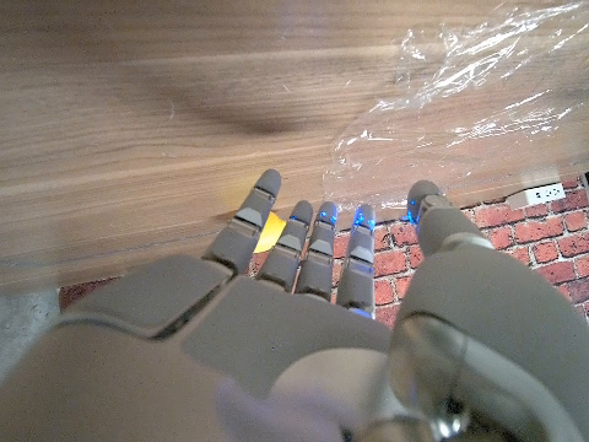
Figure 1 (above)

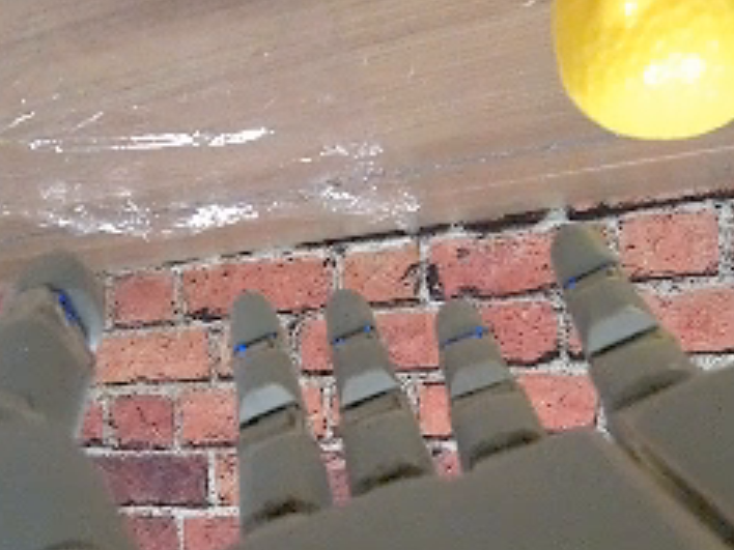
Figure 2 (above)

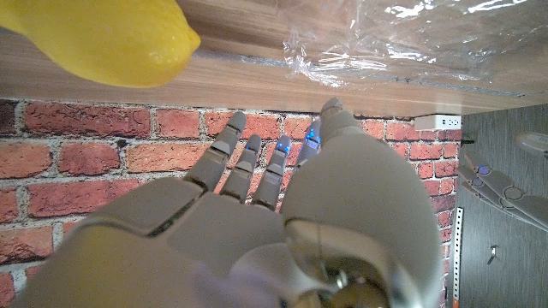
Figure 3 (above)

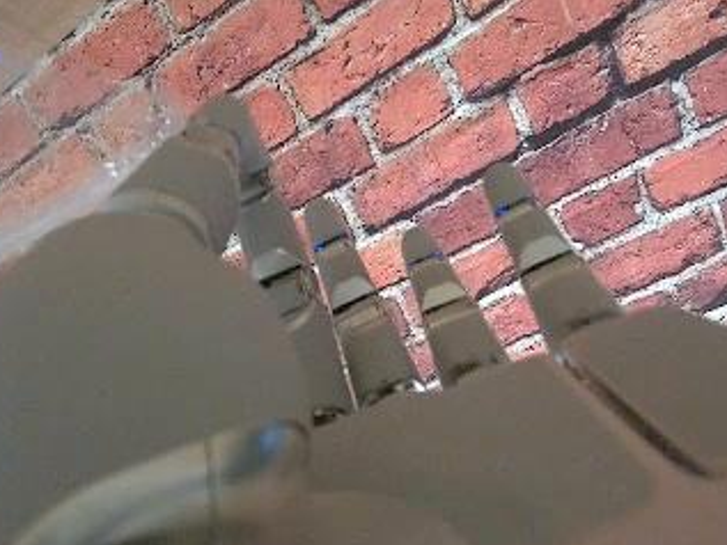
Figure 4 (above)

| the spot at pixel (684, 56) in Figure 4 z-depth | 534 millimeters |
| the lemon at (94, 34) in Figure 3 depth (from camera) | 87 millimeters |
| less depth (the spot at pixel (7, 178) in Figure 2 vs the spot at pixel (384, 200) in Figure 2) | the spot at pixel (7, 178) in Figure 2 |
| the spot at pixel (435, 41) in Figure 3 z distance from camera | 184 millimeters |
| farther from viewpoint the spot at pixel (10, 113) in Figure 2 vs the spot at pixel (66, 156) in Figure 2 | the spot at pixel (66, 156) in Figure 2 |
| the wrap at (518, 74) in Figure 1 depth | 190 millimeters |
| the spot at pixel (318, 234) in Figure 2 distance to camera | 744 millimeters |
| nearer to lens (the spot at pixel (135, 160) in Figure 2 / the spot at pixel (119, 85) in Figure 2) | the spot at pixel (119, 85) in Figure 2 |
